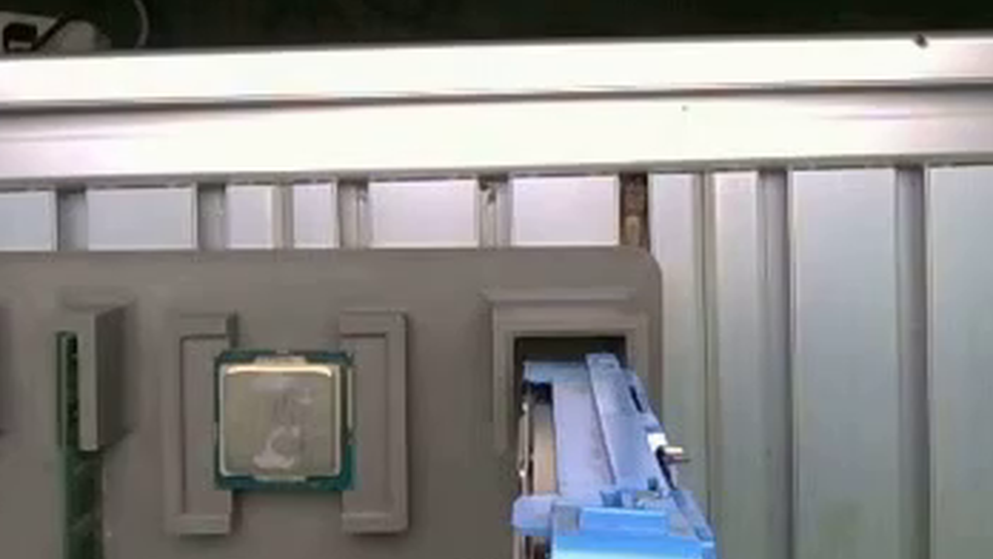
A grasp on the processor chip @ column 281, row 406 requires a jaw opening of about 34 mm.
